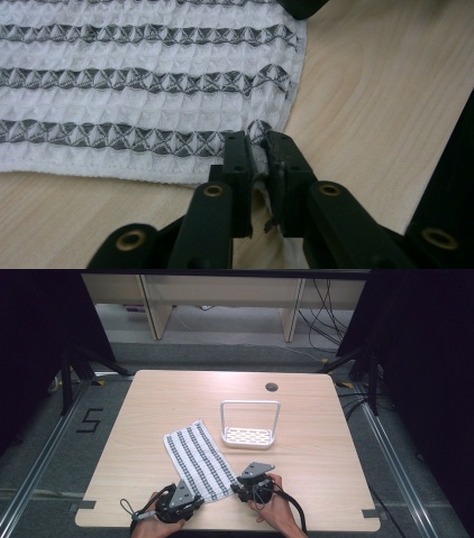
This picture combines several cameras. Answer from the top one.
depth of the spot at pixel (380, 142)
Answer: ~112 mm.
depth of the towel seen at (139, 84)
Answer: ~128 mm.
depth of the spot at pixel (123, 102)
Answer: ~123 mm.
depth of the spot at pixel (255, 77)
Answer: ~125 mm.
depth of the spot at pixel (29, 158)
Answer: ~114 mm.
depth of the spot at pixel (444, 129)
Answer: ~114 mm.
